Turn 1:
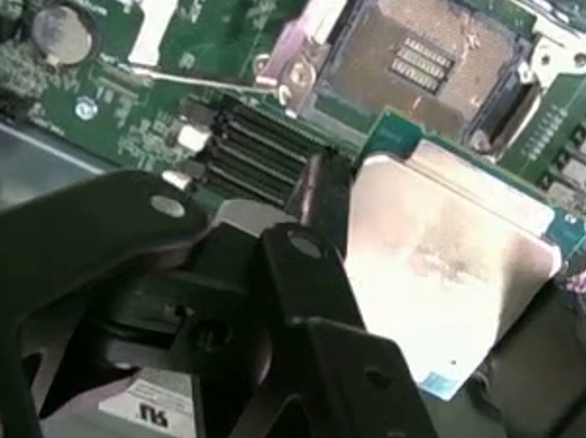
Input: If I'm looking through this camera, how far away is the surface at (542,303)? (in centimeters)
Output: 14.5 cm.
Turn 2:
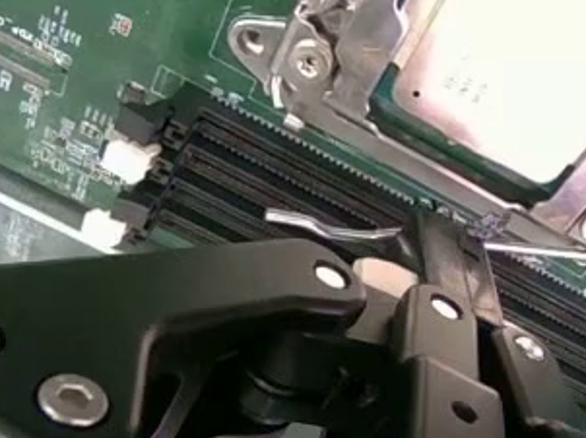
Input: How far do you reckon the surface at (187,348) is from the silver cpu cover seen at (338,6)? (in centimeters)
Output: 7.9 cm.
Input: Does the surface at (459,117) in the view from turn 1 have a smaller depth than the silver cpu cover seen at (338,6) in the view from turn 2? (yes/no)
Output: No.
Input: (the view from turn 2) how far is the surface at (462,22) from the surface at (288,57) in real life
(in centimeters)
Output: 3.6 cm.
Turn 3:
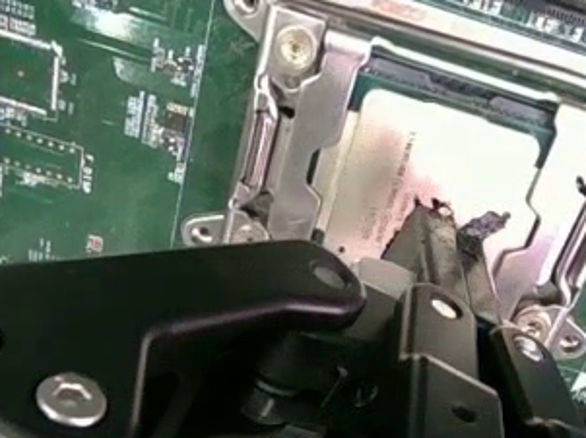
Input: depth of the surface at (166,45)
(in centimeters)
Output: 17.1 cm.
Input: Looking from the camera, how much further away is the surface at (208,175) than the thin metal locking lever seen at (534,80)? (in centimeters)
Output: 2.6 cm.
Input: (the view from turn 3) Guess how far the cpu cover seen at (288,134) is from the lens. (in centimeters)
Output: 16.7 cm.
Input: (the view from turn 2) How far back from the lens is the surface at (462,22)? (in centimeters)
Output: 14.0 cm.
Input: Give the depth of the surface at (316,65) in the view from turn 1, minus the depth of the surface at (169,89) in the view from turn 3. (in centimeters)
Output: 9.8 cm.
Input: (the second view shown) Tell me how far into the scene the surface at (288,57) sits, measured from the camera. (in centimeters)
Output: 15.7 cm.
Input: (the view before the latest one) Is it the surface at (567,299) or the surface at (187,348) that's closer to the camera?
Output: The surface at (187,348).
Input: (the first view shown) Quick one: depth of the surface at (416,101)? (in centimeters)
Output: 27.6 cm.
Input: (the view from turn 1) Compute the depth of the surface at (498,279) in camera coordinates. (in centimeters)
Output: 14.5 cm.
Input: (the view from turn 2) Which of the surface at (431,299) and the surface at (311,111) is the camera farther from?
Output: The surface at (311,111).
